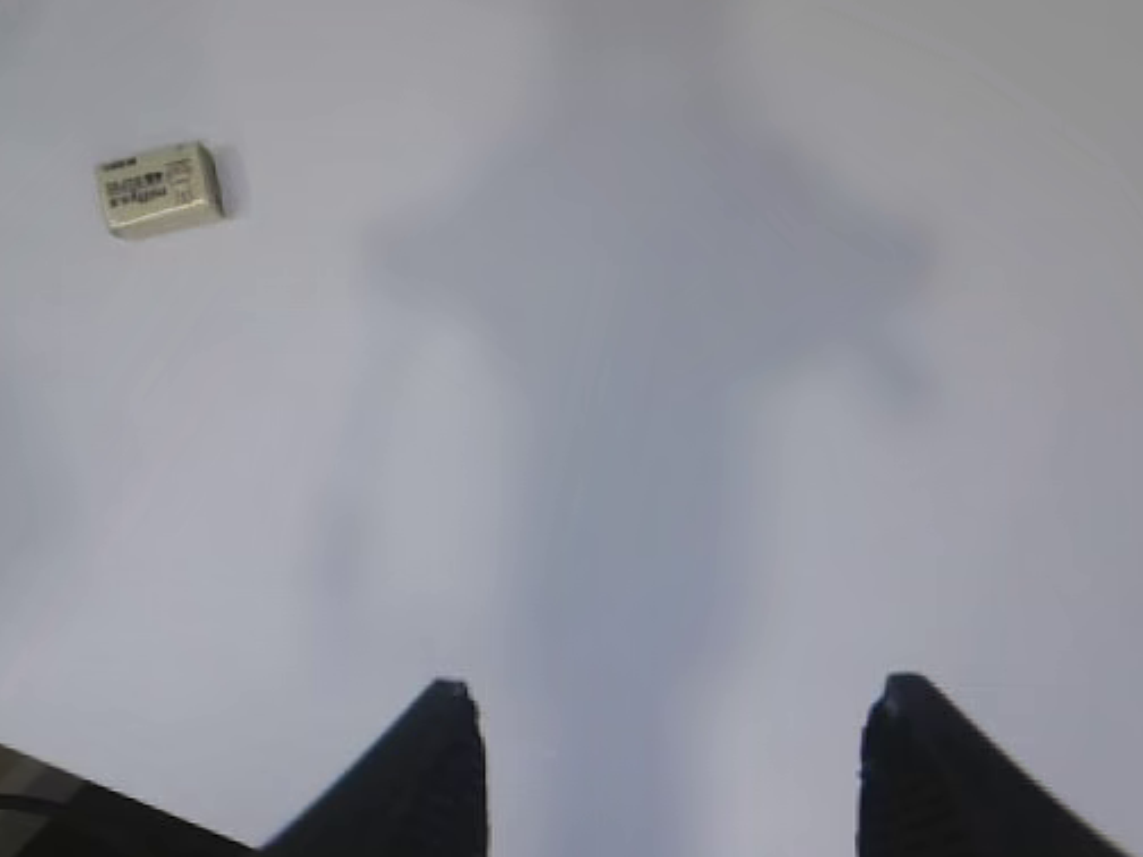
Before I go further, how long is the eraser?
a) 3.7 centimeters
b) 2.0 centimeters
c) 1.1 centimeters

a

